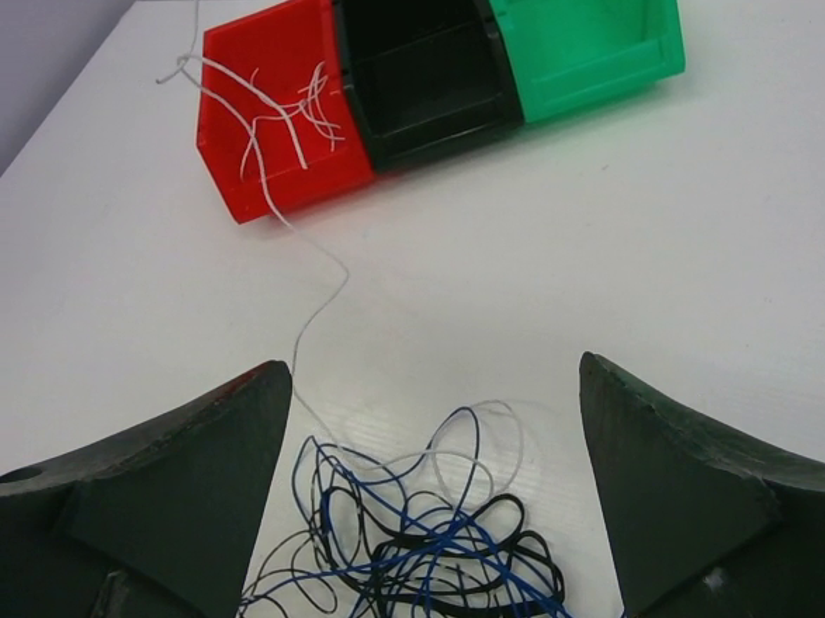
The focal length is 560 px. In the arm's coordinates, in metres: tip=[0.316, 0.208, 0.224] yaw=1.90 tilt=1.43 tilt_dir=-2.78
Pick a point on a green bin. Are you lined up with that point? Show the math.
Green bin: at (588, 24)
Going straight down, the gripper lands at: (541, 511)
Gap right in the image ~ 0.082 m
Gap up in the image ~ 0.387 m
Image right, in the arm's axes = (cos(yaw), sin(yaw)) = (cos(1.90), sin(1.90)) = (-0.323, 0.946)
Image up, in the arm's axes = (-sin(yaw), cos(yaw)) = (-0.946, -0.323)
Move = gap right * image right + gap up * image up = 0.082 * (-0.323, 0.946) + 0.387 * (-0.946, -0.323) = (-0.393, -0.047) m
Goal = tip + move = (0.316, 0.208) + (-0.393, -0.047) = (-0.077, 0.161) m
Length of the move = sqrt((-0.393)**2 + (-0.047)**2) = 0.396 m
Lined up (within 0.02 m)? 0.396 >= 0.02, so no
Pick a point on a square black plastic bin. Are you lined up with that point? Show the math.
Square black plastic bin: at (429, 83)
Going straight down, the gripper lands at: (541, 511)
Gap right in the image ~ -0.062 m
Gap up in the image ~ 0.361 m
Image right, in the arm's axes = (cos(yaw), sin(yaw)) = (cos(1.90), sin(1.90)) = (-0.323, 0.946)
Image up, in the arm's axes = (-sin(yaw), cos(yaw)) = (-0.946, -0.323)
Move = gap right * image right + gap up * image up = -0.062 * (-0.323, 0.946) + 0.361 * (-0.946, -0.323) = (-0.321, -0.175) m
Goal = tip + move = (0.316, 0.208) + (-0.321, -0.175) = (-0.005, 0.033) m
Length of the move = sqrt((-0.321)**2 + (-0.175)**2) = 0.366 m
Lined up (within 0.02 m)? 0.366 >= 0.02, so no
